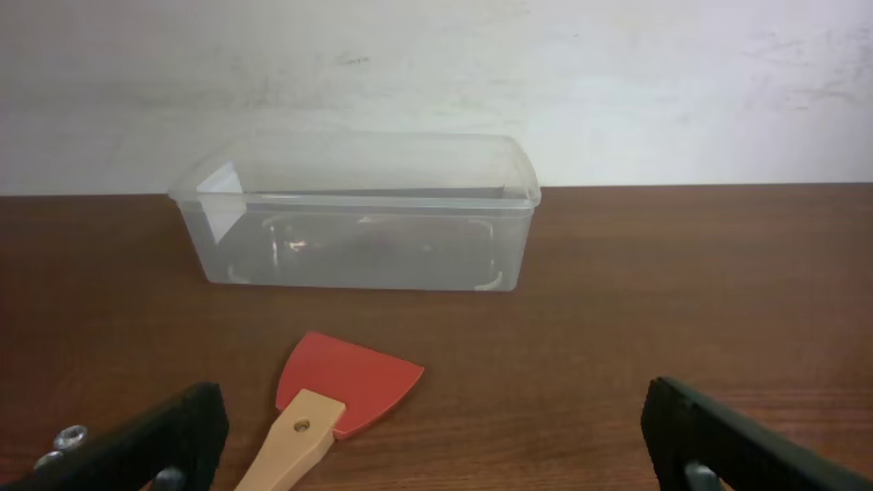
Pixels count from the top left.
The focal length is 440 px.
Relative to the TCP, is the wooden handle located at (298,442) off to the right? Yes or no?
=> no
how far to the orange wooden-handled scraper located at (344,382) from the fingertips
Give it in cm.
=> 22.2 cm
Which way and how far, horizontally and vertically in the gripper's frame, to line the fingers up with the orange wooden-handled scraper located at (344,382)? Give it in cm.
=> left: 6.3 cm / down: 14.3 cm
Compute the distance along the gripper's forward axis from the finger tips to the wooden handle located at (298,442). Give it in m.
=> 0.110 m
